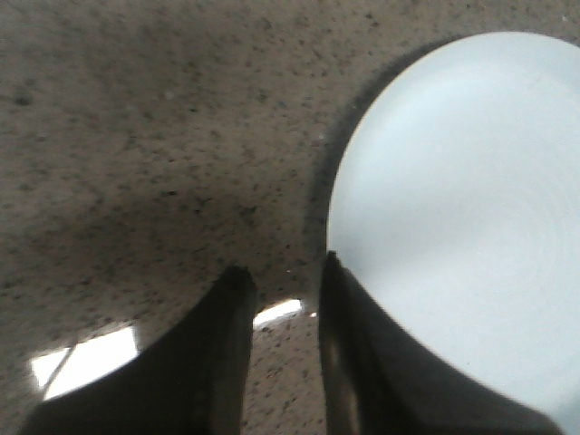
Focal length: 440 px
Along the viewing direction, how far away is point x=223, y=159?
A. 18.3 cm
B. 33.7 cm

A

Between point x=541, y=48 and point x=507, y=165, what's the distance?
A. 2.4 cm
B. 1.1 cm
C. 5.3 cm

C

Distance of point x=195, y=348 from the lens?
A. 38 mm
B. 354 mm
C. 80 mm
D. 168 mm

C

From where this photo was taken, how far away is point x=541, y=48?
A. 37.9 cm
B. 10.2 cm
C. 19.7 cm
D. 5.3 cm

C

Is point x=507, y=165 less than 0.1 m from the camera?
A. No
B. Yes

A

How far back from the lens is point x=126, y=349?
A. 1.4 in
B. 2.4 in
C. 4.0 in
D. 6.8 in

D

